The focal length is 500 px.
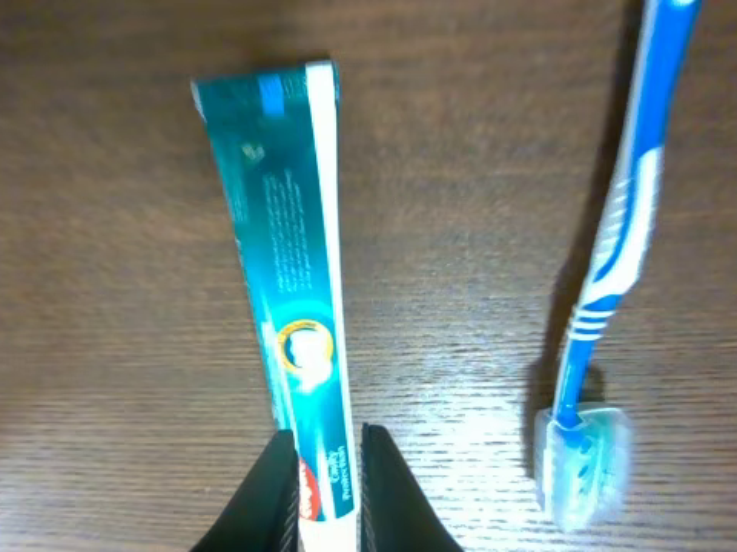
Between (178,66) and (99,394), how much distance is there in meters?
0.104

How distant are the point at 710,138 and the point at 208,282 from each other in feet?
0.457

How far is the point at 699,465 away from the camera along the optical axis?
6.70 inches

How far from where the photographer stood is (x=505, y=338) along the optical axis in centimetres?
15.2

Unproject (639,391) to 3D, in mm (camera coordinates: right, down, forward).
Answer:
(82, 35, 160)

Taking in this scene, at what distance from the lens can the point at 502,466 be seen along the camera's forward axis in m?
0.167

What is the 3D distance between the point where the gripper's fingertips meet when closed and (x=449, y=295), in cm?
6.8

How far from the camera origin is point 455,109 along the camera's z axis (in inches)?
5.14

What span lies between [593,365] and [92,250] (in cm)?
15.2

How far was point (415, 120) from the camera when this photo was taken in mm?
131

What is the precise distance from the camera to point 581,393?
15.9cm

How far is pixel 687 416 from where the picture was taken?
0.164 meters

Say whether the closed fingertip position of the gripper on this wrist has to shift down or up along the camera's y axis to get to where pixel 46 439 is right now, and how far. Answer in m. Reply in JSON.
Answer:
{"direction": "down", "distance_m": 0.020}

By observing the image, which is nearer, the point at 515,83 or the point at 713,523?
the point at 515,83

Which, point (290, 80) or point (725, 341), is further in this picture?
point (725, 341)

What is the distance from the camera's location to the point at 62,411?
0.501 feet

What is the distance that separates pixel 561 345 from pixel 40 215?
0.156 meters

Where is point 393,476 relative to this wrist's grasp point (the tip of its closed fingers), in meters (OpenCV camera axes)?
(0.014, -0.005, -0.021)

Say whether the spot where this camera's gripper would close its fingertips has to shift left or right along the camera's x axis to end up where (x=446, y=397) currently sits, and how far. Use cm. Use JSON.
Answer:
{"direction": "right", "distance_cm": 3.4}

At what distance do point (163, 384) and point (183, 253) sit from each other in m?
0.044

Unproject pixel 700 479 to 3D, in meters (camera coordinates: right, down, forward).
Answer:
(0.107, 0.066, 0.172)

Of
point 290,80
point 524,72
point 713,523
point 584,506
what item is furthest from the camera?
point 713,523

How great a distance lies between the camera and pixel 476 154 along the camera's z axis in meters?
0.134

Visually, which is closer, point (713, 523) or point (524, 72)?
point (524, 72)

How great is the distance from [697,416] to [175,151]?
0.574 feet

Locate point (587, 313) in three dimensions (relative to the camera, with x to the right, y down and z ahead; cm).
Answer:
(5.8, 1.0, 13.9)

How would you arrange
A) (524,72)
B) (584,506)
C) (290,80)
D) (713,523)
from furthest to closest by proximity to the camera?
(713,523) → (584,506) → (524,72) → (290,80)
